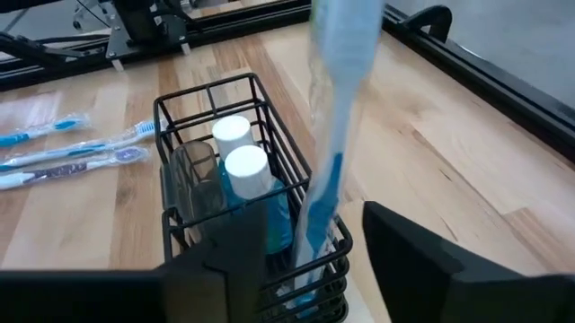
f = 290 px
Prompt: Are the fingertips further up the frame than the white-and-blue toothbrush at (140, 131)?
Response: no

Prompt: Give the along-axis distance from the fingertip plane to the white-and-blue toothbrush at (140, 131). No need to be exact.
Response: 22 cm

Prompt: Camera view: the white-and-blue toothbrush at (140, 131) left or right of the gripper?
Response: left

